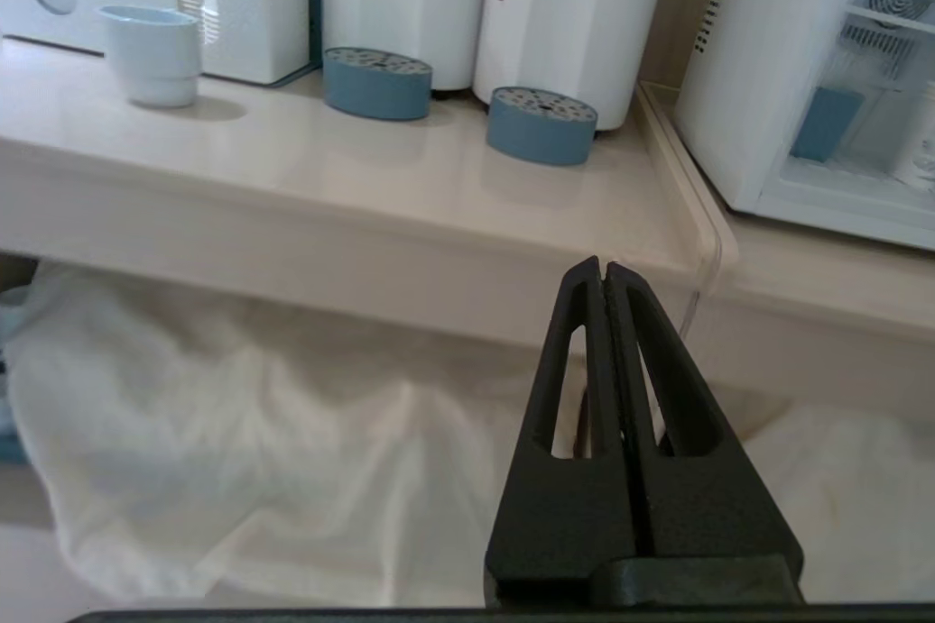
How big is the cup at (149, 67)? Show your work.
Real size ≈ 9.2 cm
Endpoints: (149, 8), (149, 105)
Size in pixels = 105 - 8 = 97 px
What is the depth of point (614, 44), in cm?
67.8
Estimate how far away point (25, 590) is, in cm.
75.0
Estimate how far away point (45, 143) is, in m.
0.432
